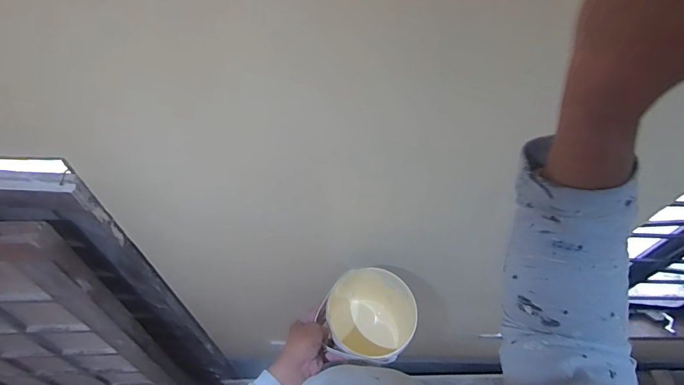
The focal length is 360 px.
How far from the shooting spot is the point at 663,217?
104.5cm

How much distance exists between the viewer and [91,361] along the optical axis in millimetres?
891

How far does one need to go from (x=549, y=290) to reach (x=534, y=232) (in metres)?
0.055

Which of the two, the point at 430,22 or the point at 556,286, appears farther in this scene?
the point at 430,22

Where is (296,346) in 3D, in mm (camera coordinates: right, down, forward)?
(-73, 248, 578)

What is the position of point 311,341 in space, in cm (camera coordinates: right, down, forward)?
(-5.0, 24.1, 58.3)

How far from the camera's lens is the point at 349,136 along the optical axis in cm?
82.6

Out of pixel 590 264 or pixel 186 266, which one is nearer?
pixel 590 264

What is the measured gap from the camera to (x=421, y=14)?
67.6cm

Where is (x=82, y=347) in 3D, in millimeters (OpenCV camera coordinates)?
(-600, 359, 831)

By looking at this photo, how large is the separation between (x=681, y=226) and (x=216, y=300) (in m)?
1.337

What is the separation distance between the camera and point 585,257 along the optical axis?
0.867 feet

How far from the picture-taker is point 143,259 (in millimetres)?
786

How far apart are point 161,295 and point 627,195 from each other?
0.962m

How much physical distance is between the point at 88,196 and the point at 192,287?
52.2cm

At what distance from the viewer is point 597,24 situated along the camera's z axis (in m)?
0.177

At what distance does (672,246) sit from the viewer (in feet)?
3.413

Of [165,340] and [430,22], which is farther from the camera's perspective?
[165,340]

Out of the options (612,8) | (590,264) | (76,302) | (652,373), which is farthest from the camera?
(652,373)

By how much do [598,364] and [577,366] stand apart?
1.6cm

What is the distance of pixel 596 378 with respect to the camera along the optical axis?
0.278 m

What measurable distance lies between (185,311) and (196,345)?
0.883 ft

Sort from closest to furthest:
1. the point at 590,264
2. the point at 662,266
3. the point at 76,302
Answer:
1. the point at 590,264
2. the point at 76,302
3. the point at 662,266
